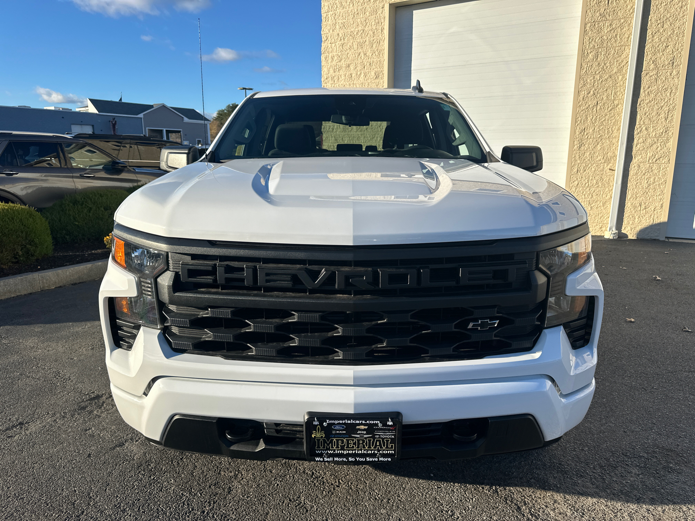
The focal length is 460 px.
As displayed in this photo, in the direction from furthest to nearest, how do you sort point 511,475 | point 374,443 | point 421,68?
point 421,68 → point 511,475 → point 374,443

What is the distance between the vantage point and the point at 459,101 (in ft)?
31.4

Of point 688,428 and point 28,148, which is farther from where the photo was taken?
point 28,148

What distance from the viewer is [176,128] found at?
52469 millimetres

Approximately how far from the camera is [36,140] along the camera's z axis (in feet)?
23.9

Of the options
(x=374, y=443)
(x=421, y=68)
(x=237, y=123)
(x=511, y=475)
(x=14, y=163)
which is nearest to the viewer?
(x=374, y=443)

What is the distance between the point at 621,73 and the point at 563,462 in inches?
309

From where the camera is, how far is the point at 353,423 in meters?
1.63

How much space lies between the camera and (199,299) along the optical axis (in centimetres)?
167

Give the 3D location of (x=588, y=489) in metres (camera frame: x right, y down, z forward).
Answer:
(1.06, 1.01, 2.04)

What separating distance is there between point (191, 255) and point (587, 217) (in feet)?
5.36

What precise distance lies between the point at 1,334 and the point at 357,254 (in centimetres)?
385

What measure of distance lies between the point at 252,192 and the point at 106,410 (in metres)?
1.82

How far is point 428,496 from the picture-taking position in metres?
2.00

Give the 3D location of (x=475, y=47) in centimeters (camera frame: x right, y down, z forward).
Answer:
(253, -422, 915)

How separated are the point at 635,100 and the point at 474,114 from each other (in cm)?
280

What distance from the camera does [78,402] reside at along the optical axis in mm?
2834

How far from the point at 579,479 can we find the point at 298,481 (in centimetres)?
128

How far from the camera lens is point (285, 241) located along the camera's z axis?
5.29 ft

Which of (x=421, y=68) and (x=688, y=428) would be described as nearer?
(x=688, y=428)

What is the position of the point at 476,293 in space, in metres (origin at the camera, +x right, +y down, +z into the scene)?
(0.46, 0.12, 1.66)

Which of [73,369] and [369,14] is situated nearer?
[73,369]

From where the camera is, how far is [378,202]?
168 centimetres
